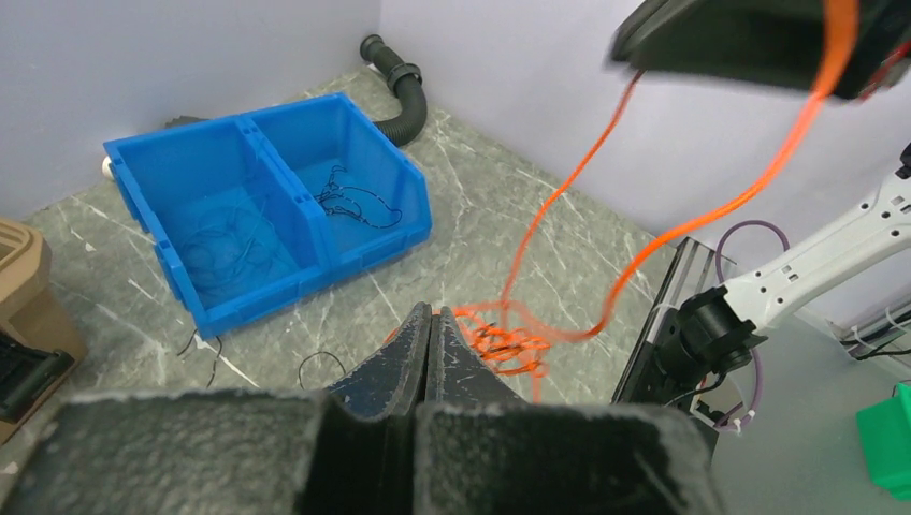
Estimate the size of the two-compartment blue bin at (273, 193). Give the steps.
True size ≈ 30.3 cm
Opposite edges: (155, 242), (387, 139)
Apparent size = √((387 − 155)² + (242 − 139)²) = 254 px
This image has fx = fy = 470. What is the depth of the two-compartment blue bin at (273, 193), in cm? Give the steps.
Depth = focal length × true size ÷ apparent size = 470 × 30.3 ÷ 254 = 56.1 cm
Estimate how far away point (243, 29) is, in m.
0.673
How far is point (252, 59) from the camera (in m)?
0.717
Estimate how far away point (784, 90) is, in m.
0.160
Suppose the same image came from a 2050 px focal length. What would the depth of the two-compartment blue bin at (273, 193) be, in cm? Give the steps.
Depth = focal length × true size ÷ apparent size = 2050 × 30.3 ÷ 254 = 244.5 cm
